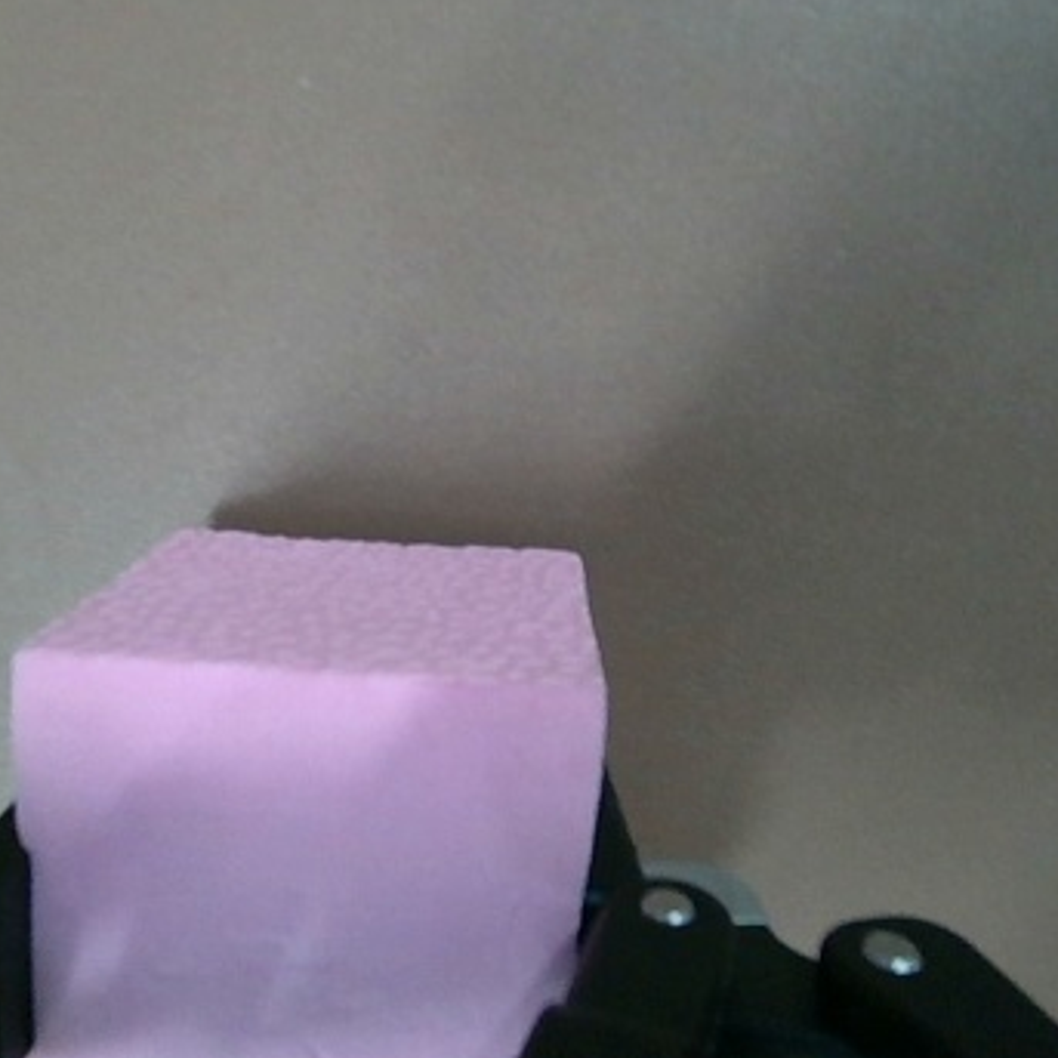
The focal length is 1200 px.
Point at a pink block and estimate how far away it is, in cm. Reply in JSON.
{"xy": [309, 763], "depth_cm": 11.3}
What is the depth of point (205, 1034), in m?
0.117
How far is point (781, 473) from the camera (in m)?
0.172
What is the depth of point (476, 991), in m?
0.114
